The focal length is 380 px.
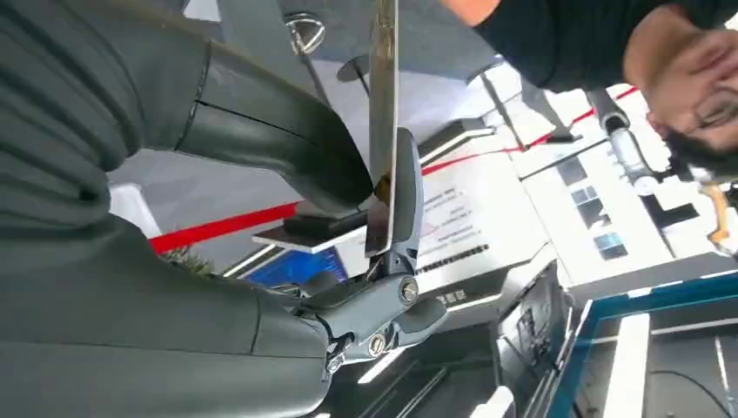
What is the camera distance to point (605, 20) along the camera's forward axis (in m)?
0.68

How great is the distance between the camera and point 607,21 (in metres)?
0.68

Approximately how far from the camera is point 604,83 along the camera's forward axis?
75.9cm

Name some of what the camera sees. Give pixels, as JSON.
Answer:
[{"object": "card", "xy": [380, 123]}]

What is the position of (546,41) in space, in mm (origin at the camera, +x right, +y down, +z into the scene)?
(330, -317, 696)

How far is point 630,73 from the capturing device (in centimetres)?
70.8

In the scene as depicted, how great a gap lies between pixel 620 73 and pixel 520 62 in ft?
0.65

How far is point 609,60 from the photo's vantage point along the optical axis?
714 millimetres

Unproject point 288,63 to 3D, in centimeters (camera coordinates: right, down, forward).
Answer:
(-29.1, -53.3, 134.7)

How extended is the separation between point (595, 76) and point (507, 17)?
0.753 ft

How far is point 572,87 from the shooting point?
0.77m

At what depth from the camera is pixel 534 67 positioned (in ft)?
2.41

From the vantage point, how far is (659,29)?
2.156 ft
